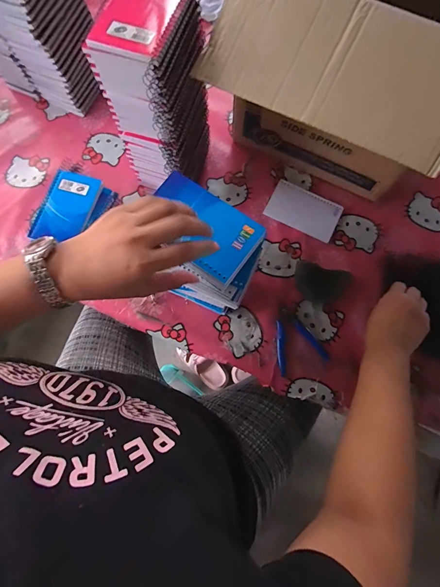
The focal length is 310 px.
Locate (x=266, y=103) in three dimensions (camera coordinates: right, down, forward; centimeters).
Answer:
(5.3, -21.4, 35.5)

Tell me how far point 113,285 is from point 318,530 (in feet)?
0.921

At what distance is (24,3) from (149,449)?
2.038 ft

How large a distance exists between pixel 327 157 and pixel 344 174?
50mm

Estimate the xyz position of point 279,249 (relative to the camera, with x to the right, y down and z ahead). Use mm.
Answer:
(110, -81, 577)

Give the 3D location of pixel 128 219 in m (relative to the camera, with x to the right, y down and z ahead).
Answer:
(-0.081, -0.065, 0.278)

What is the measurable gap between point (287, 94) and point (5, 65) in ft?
1.950

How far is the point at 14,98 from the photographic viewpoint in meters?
0.653

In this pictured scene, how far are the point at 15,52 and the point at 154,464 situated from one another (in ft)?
2.348

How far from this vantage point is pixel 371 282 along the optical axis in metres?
0.555

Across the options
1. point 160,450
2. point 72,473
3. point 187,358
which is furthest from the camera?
point 187,358

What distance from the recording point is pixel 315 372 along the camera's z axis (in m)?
0.520

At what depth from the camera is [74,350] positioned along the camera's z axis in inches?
23.11

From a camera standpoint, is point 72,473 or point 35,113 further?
point 35,113

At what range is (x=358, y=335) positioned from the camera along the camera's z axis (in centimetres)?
53.1

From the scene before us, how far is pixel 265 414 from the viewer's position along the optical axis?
0.552 metres

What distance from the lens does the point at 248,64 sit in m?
0.356

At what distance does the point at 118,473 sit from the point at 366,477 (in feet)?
0.814

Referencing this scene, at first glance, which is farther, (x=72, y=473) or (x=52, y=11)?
(x=52, y=11)

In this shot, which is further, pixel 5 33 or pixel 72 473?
pixel 5 33

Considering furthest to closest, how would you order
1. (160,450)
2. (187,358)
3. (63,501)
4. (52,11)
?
(187,358)
(52,11)
(160,450)
(63,501)

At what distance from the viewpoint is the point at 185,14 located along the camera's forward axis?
0.359 m

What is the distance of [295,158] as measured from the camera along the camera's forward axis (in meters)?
0.593
